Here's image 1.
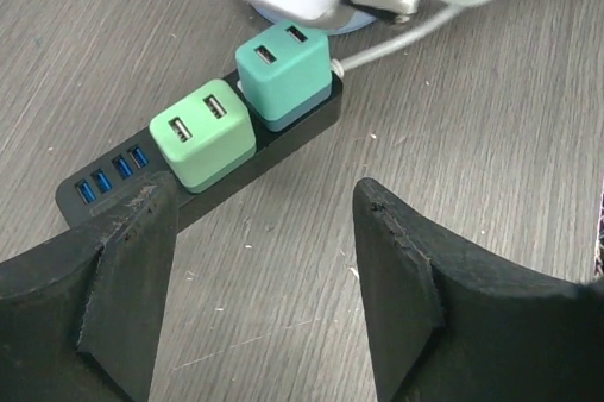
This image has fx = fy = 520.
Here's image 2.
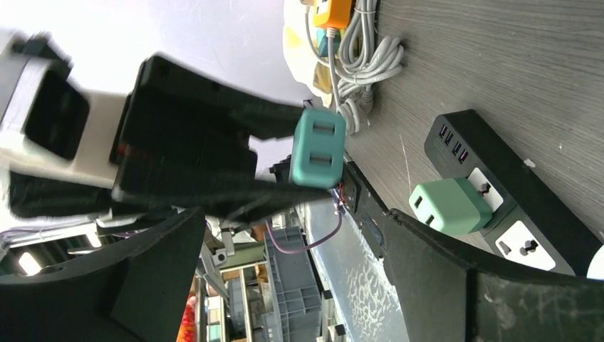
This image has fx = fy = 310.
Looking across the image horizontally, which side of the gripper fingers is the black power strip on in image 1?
left
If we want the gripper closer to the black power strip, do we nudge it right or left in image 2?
right
